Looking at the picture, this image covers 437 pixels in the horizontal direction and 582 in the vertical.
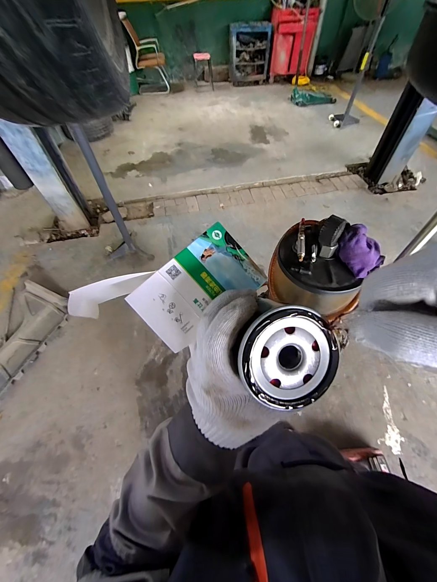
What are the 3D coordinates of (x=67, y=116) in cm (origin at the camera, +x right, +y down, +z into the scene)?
(-26.4, -30.4, 41.5)

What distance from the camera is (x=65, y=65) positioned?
0.31 meters

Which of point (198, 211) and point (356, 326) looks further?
point (198, 211)

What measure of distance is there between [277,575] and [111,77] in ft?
2.14

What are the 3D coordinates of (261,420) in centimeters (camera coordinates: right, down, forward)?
(3.7, 11.1, 20.4)

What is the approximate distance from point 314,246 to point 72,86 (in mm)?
584

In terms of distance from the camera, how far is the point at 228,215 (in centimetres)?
245.7

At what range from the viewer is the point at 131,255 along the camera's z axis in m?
2.26

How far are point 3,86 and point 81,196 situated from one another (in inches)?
92.81

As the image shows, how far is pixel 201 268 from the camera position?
9.15 inches

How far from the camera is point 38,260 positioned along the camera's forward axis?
2073mm

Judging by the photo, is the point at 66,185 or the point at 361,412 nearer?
the point at 361,412

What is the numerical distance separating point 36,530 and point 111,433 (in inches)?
19.14

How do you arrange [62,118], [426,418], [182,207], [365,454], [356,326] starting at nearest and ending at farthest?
[356,326] < [62,118] < [365,454] < [426,418] < [182,207]

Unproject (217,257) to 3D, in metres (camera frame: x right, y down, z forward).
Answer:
(-0.001, -0.034, 0.237)

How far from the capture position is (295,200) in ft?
8.54

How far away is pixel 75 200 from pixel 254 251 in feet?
5.67

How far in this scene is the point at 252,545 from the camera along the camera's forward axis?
237 millimetres

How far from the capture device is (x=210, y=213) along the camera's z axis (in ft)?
8.10

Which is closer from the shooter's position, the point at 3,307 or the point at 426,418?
the point at 426,418

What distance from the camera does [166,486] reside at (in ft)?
0.78

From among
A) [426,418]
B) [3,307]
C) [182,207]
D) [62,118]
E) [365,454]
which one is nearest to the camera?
[62,118]

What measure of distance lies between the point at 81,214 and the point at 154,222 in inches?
26.93
